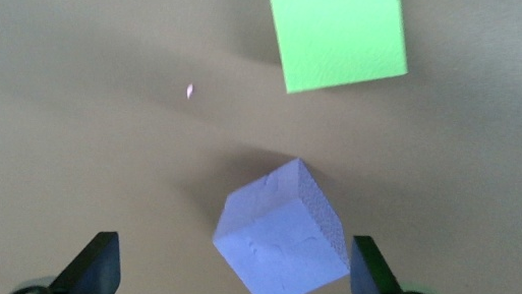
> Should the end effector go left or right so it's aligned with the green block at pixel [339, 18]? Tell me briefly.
Right!
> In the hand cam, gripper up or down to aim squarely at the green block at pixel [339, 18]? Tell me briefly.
Up, in its own frame.
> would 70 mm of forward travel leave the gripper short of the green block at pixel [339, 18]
No
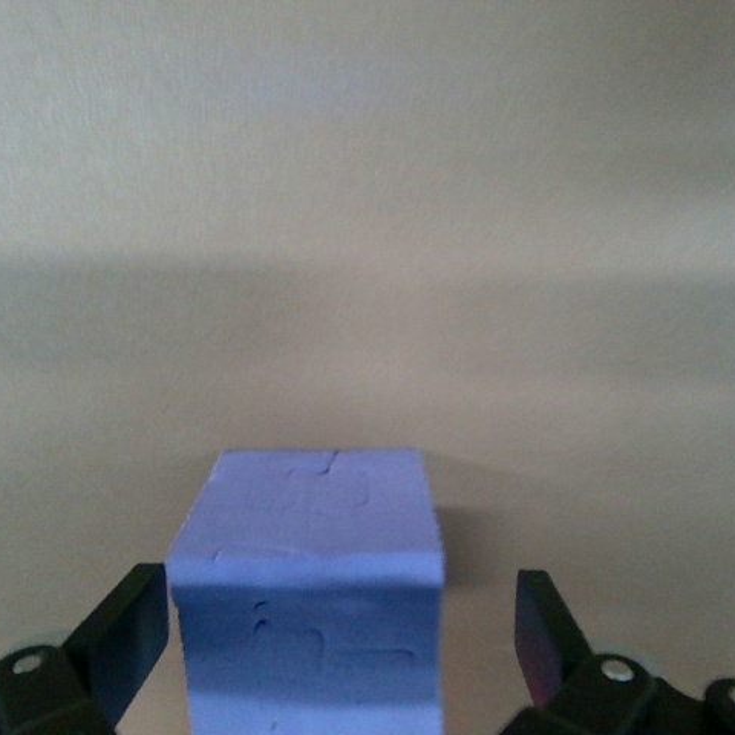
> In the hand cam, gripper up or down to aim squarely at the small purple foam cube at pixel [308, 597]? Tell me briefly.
Up, in its own frame.
